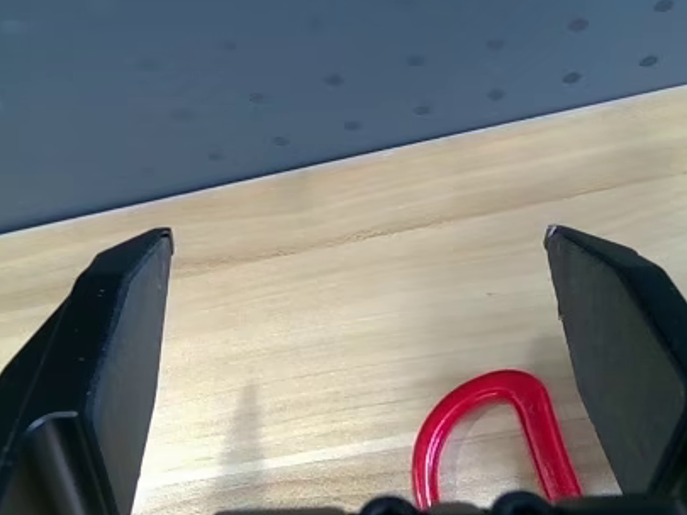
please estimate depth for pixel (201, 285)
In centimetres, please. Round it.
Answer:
23 cm
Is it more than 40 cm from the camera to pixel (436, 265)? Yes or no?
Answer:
no
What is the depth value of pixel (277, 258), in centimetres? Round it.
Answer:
23 cm
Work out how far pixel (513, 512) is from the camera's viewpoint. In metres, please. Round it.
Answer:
0.06 m
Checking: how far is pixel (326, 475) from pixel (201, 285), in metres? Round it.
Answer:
0.08 m
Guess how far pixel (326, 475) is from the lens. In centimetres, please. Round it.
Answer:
19 cm
